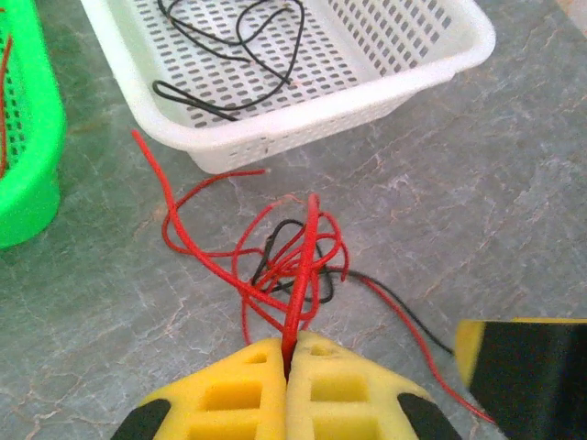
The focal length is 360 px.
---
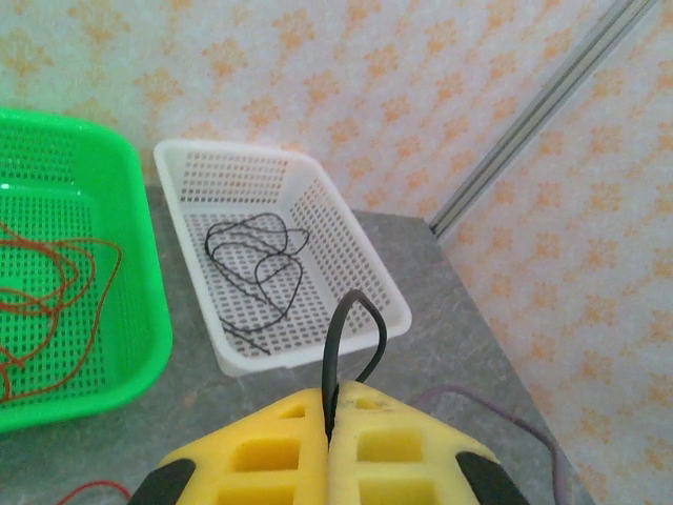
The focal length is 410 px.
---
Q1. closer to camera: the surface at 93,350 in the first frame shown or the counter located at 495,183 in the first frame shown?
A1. surface at 93,350 in the first frame shown

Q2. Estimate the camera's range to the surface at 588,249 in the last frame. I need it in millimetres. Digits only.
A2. 692

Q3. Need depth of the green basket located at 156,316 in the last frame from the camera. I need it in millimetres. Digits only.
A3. 390

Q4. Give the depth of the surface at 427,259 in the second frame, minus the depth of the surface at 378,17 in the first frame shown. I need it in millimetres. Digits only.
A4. 495

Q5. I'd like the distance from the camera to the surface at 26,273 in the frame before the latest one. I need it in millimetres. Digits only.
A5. 247

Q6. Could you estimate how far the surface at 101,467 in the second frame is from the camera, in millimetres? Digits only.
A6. 376

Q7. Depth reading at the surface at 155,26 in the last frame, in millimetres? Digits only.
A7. 474

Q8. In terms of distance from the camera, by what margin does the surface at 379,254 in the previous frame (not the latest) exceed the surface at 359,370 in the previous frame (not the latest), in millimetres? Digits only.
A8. 225

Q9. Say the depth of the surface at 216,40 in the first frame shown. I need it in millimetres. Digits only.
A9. 348

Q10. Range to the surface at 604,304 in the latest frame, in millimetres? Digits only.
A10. 668

